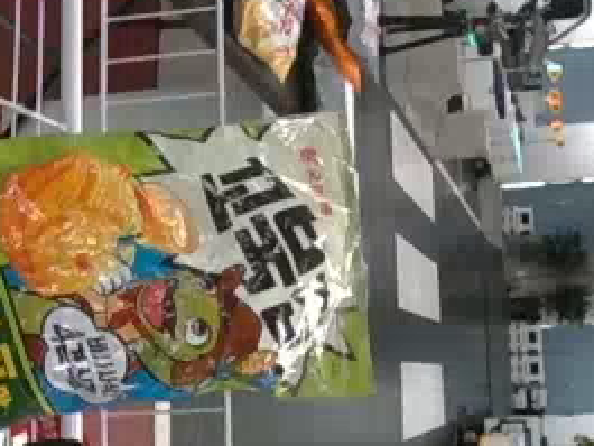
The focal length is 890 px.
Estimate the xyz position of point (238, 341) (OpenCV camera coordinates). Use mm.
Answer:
(-28, 61, 461)

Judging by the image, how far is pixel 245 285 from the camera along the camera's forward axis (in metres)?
0.468

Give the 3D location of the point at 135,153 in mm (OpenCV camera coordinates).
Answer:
(-82, -36, 477)

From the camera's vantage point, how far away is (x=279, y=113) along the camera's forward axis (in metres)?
1.497

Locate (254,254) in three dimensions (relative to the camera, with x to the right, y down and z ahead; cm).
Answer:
(-2.1, 1.6, 47.5)

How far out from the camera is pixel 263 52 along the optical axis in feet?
4.437

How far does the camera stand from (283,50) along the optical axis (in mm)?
1425

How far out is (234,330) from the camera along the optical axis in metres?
0.460

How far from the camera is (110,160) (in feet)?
1.527

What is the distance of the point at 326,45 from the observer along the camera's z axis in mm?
1659

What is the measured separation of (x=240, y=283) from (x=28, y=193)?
111mm

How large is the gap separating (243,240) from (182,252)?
33 millimetres

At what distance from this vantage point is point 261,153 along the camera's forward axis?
0.502 meters

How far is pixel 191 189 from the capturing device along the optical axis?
0.477 metres

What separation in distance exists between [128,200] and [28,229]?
50 millimetres
